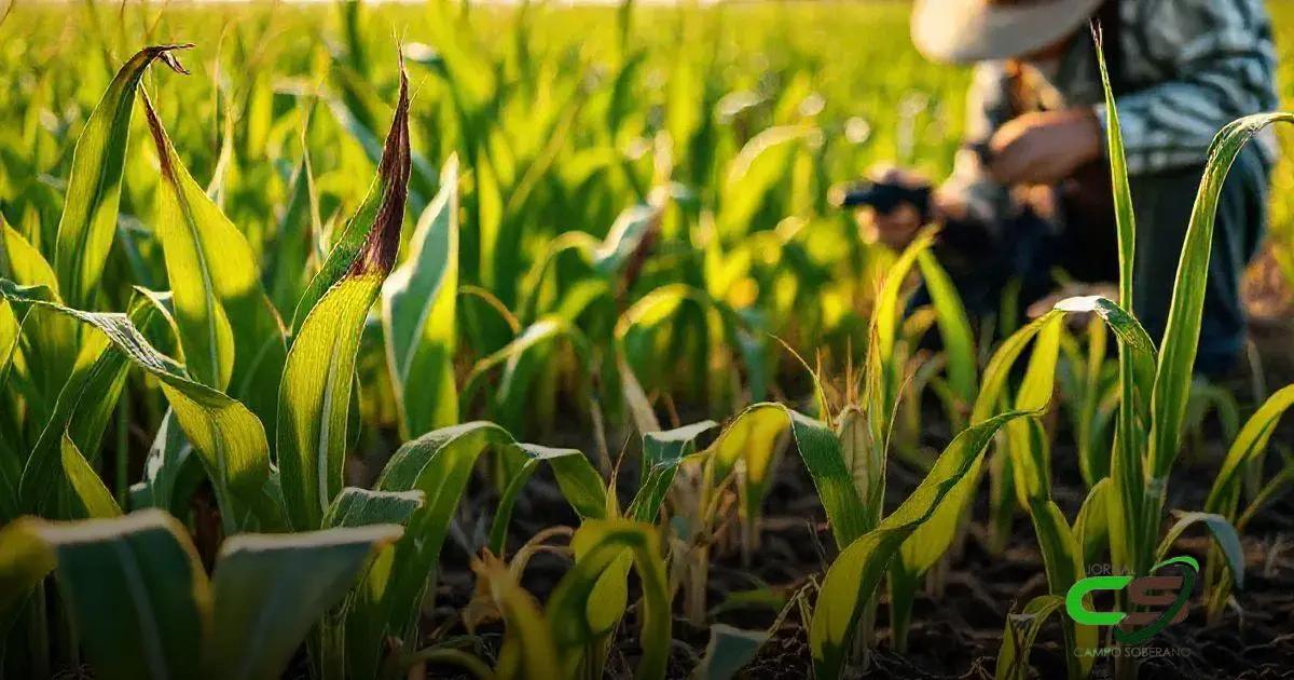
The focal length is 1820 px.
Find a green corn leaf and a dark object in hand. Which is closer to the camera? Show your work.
Green corn leaf: pixel (1127, 361), depth ≈ 157.6 cm
Dark object in hand: pixel (882, 196), depth ≈ 251.7 cm
Compare the depths: 157.6 < 251.7
Closer to the camera: green corn leaf
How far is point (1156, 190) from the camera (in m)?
2.392
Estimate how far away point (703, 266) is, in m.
2.392
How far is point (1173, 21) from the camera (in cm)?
233.6
